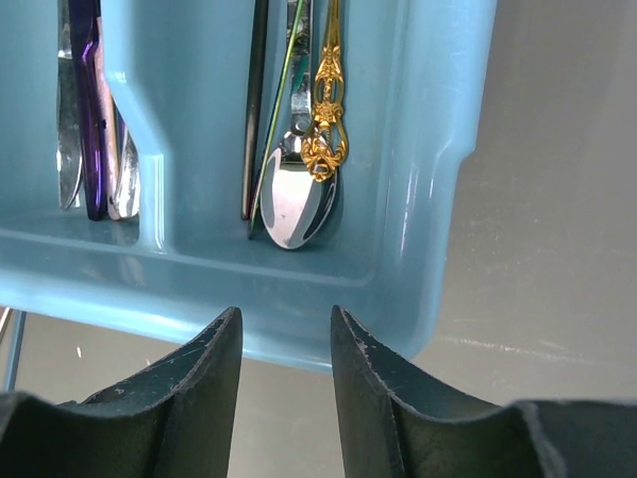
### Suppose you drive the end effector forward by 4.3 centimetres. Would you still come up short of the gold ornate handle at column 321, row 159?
Yes

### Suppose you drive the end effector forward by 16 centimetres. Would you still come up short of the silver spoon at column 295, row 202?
No

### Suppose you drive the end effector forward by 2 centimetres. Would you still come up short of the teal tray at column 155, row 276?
Yes

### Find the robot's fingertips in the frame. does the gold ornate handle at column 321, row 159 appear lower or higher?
Higher

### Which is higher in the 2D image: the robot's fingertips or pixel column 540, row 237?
Pixel column 540, row 237

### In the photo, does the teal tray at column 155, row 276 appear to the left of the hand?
Yes

